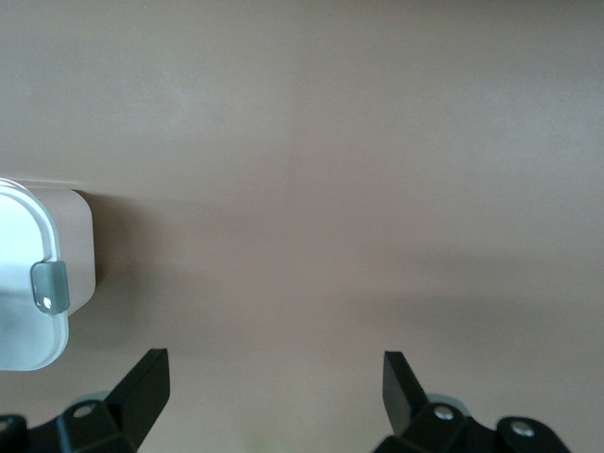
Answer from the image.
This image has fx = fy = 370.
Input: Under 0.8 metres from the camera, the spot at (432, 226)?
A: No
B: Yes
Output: B
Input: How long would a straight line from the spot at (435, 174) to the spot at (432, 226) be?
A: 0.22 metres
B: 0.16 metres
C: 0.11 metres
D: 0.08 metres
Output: D
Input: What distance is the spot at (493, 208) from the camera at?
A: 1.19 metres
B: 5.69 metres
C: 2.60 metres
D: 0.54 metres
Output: D
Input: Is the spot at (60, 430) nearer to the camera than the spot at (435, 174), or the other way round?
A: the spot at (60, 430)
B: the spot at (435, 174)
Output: A
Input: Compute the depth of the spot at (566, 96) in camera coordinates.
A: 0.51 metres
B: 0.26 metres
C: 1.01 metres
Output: A
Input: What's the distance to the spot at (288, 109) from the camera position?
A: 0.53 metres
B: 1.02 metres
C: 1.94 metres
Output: A
